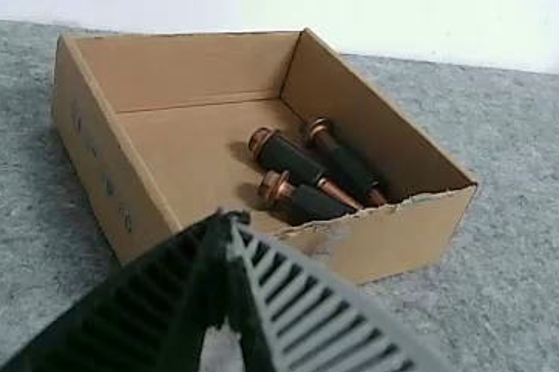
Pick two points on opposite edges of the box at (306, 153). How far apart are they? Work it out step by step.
Actual size: about 19.3 cm
Endpoints: (59, 132), (460, 167)
Size in the image = sqrt((460 - 59)^2 + (167 - 132)^2) = 403 px
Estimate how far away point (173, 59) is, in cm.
37.6
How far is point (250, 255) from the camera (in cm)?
11.6
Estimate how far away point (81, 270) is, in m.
0.282
